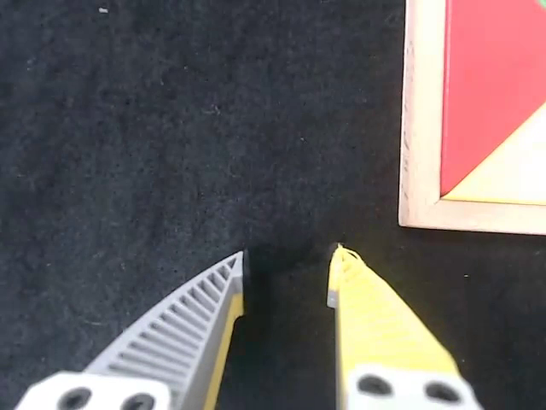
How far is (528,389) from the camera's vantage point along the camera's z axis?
0.13 meters

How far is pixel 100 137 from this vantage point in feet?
0.42

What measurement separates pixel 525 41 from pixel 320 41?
0.230 feet

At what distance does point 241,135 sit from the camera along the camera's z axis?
0.13 m

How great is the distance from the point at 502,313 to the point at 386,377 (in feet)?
0.27

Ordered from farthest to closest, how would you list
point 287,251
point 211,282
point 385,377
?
point 287,251 > point 211,282 > point 385,377

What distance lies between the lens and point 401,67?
0.13 m

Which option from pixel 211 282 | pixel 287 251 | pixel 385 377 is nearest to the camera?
pixel 385 377

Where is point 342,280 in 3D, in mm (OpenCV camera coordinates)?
(22, 22, 109)

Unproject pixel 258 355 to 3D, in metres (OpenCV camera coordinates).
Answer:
(-0.002, 0.051, 0.128)

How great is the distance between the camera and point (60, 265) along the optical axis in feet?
0.42

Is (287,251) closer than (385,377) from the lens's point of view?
No

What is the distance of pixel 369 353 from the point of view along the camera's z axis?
83mm

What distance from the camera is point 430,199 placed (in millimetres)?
130

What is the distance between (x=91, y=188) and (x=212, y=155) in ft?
0.14

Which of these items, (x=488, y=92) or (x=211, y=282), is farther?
(x=488, y=92)

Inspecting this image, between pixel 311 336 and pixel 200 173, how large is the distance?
66mm

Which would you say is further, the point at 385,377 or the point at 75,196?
the point at 75,196

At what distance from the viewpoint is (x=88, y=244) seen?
0.419ft

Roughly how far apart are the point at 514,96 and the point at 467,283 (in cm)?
6.5

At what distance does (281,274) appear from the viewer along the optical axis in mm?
129

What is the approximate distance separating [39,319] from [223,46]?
10.8 centimetres

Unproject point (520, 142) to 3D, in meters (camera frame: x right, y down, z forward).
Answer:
(0.086, -0.020, 0.131)
